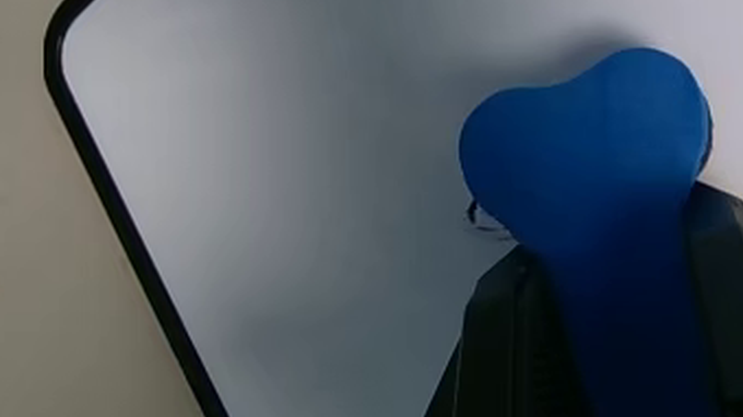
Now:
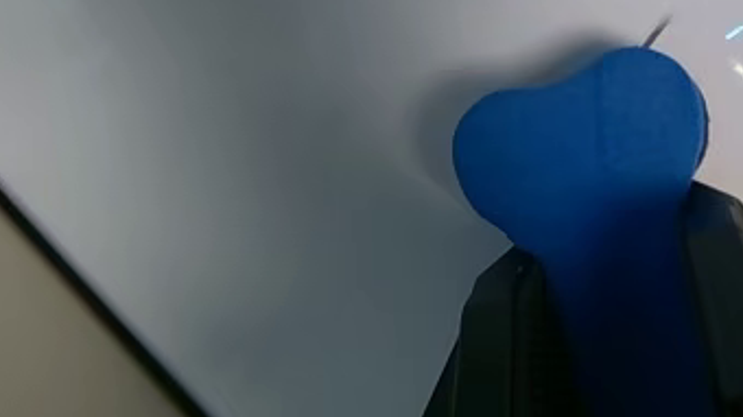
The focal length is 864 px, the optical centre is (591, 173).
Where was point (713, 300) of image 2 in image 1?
on the gripper
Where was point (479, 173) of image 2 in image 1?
moved
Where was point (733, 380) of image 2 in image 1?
on the gripper
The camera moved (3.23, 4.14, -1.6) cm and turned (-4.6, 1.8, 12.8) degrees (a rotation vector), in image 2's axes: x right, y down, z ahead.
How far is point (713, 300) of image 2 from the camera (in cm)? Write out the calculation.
In image 1: it moves with the camera, so can't triangulate
Depth ≈ 9.8 cm
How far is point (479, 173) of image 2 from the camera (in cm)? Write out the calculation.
In image 1: it moved, so can't triangulate
Depth ≈ 12.3 cm
